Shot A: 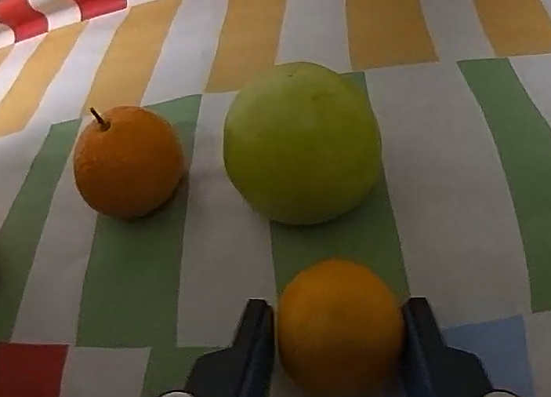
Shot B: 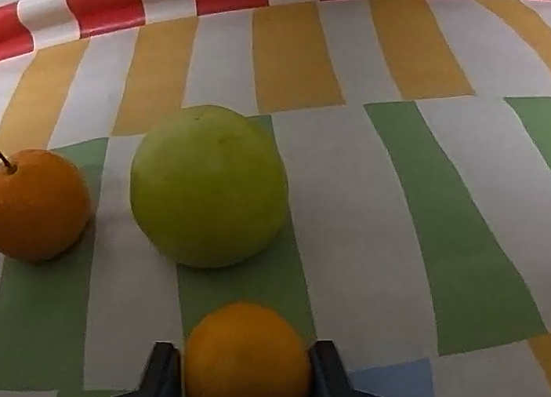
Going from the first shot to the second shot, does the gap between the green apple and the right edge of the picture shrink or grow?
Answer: grow
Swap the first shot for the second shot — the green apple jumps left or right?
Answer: left
